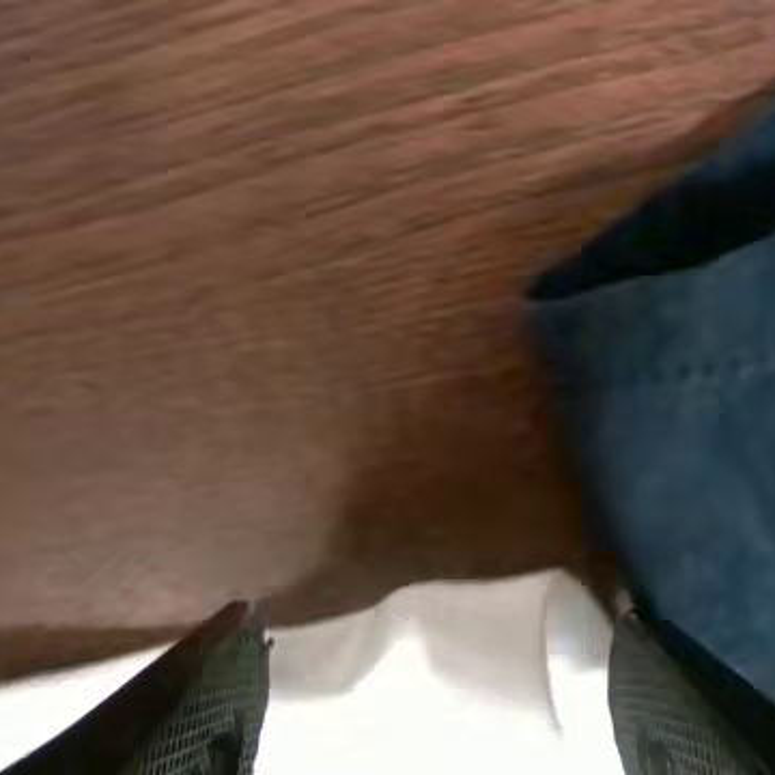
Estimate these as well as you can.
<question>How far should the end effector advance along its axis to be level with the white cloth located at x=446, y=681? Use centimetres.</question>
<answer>1 cm</answer>
